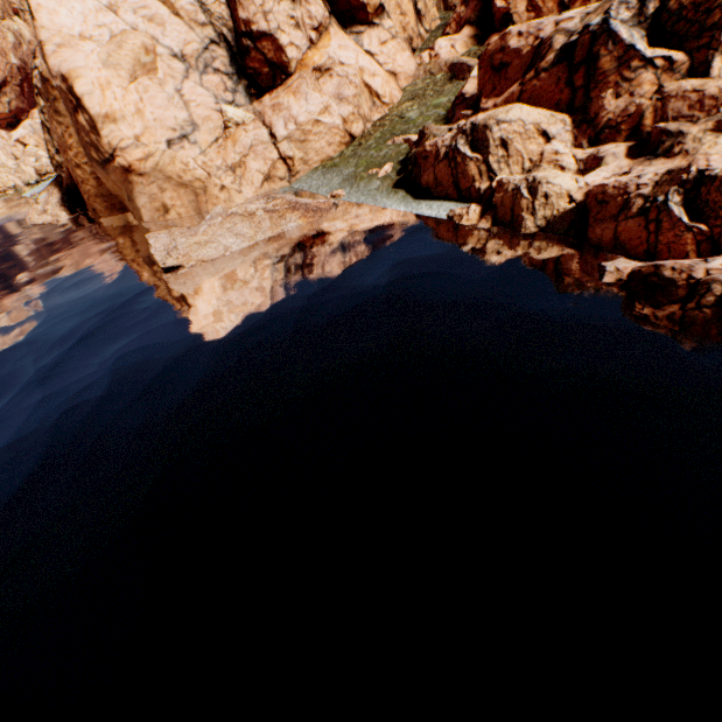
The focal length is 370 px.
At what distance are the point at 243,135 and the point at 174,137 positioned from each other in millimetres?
6646

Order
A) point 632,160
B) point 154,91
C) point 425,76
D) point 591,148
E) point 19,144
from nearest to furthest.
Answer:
point 632,160 → point 591,148 → point 154,91 → point 425,76 → point 19,144

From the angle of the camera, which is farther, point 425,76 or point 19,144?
point 19,144

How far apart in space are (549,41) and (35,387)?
1226 inches

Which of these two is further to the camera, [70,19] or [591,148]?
[70,19]

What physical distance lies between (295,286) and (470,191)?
39.6 feet

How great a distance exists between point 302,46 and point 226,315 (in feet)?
122

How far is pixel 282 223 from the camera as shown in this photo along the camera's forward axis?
83.4ft

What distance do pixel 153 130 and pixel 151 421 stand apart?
35118 millimetres

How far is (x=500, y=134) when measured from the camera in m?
20.4

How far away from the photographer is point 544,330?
1257 centimetres

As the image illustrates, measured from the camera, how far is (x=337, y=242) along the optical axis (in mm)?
22140

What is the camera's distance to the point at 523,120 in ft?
66.0

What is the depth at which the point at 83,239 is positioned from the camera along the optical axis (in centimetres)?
3322

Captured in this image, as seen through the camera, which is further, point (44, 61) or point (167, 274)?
point (44, 61)

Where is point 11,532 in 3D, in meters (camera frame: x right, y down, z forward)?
(-9.17, 4.47, 9.77)

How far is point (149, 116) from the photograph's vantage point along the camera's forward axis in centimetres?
3457

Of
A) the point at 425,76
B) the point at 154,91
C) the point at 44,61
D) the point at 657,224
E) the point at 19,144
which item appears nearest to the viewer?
the point at 657,224

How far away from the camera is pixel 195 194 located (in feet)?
107

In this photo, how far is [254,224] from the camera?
2470 centimetres

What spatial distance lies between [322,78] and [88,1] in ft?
68.8

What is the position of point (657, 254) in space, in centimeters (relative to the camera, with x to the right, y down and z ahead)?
(1132, -409, 1429)

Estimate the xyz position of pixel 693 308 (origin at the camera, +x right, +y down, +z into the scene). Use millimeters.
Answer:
(9955, -1599, 11226)
